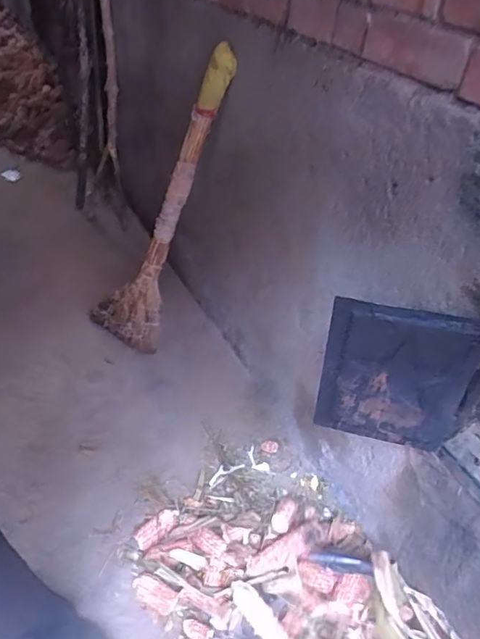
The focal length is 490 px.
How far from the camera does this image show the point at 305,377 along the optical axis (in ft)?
3.278

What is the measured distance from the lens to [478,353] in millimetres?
586

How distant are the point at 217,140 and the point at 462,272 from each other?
69.6 centimetres

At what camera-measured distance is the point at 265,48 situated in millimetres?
893

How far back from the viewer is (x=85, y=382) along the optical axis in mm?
1213

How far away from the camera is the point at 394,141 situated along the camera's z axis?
26.61 inches

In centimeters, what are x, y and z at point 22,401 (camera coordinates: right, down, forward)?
(-51.5, 19.5, 115.1)

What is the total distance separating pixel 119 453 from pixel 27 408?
25.3cm

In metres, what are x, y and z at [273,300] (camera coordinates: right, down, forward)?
(0.074, -0.042, 1.060)

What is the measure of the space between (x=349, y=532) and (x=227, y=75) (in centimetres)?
92.5

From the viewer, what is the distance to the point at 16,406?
113.8 cm

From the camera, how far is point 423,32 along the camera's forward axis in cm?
62.4

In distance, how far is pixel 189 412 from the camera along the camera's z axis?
3.887 feet

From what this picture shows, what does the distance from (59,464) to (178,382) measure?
0.351 meters

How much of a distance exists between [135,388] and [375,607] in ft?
2.341

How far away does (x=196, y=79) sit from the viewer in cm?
115.7

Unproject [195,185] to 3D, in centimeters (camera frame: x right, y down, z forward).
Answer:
(-11.2, -33.8, 122.8)

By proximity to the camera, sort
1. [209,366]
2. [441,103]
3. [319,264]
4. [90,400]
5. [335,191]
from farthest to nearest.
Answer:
[209,366] > [90,400] > [319,264] > [335,191] > [441,103]

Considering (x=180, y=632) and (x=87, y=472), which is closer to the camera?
(x=180, y=632)

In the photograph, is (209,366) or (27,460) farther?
(209,366)

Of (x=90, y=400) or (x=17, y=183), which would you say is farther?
(x=17, y=183)

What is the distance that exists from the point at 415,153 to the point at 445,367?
283 mm

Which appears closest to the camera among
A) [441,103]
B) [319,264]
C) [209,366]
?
[441,103]
